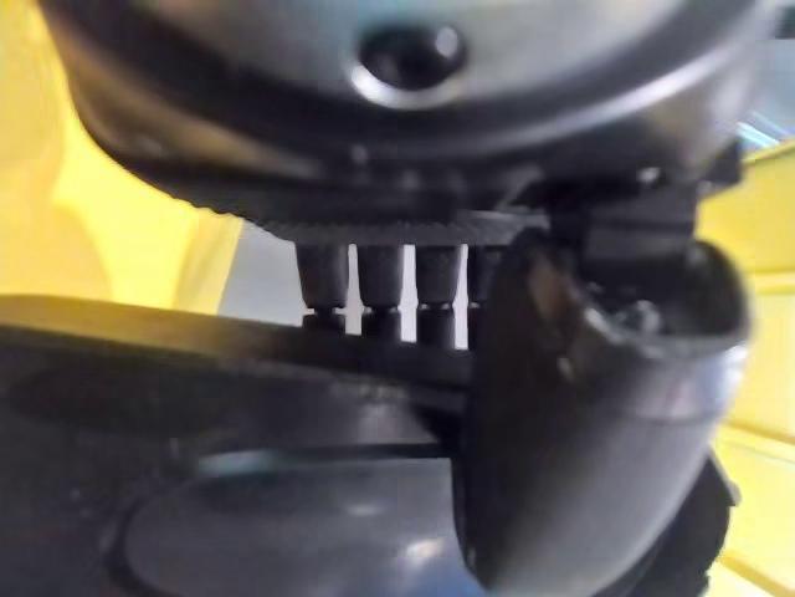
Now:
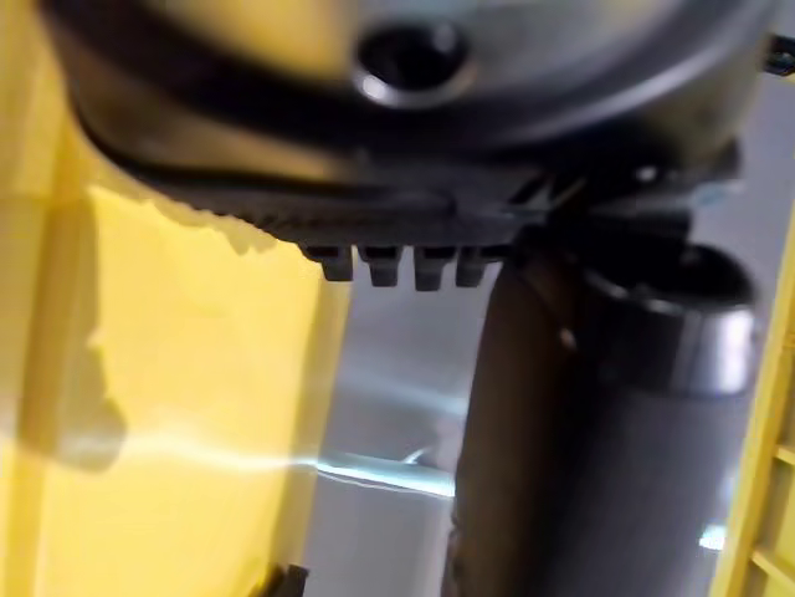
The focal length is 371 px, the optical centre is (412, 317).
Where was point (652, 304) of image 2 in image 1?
on the gripper
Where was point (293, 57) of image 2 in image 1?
moved
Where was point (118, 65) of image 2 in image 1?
on the gripper
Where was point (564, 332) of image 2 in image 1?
on the gripper
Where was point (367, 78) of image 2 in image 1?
moved
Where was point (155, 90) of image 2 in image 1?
on the gripper
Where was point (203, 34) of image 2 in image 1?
on the gripper
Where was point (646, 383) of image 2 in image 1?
on the gripper
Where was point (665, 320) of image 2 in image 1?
on the gripper
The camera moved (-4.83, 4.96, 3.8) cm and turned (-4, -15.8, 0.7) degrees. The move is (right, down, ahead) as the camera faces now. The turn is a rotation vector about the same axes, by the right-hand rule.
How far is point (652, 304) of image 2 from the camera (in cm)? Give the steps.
Same point in image 1: it moves with the camera, so can't triangulate
Depth ≈ 4.0 cm
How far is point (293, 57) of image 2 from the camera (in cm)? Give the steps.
Same point in image 1: it moved, so can't triangulate
Depth ≈ 4.0 cm
